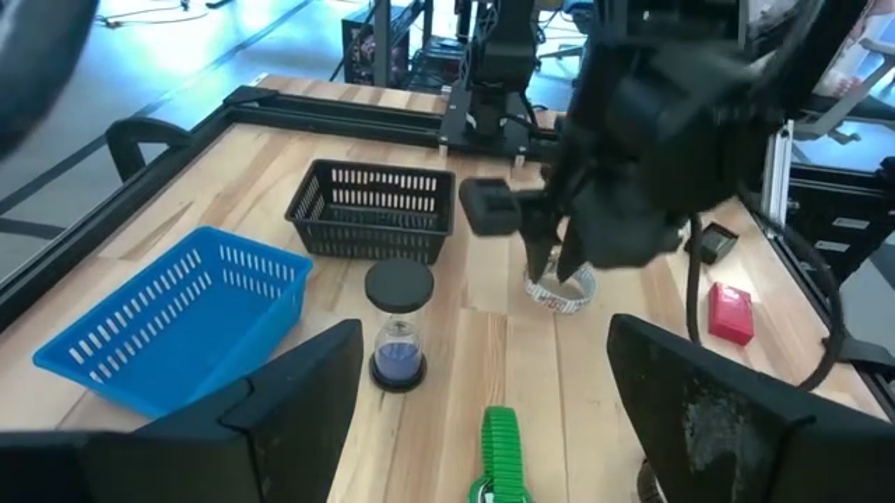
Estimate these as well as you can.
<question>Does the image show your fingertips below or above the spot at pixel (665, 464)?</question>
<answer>above</answer>
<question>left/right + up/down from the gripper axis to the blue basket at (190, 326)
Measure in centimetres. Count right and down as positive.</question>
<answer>[-22.6, 12.6]</answer>
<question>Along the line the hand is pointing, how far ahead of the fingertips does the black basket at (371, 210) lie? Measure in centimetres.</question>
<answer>40.2</answer>
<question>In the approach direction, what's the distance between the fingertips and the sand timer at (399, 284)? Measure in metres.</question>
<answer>0.178</answer>
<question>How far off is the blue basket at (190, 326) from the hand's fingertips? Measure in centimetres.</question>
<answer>34.8</answer>
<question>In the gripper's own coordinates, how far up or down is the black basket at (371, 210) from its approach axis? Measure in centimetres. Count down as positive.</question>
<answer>7.1</answer>
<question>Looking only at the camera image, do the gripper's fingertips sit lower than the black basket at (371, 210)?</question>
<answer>yes</answer>
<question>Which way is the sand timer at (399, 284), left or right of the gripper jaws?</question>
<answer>left</answer>
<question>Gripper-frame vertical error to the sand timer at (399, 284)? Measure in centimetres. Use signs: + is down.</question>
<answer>6.4</answer>
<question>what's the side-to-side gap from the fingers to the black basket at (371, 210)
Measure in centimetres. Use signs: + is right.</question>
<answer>-10.1</answer>
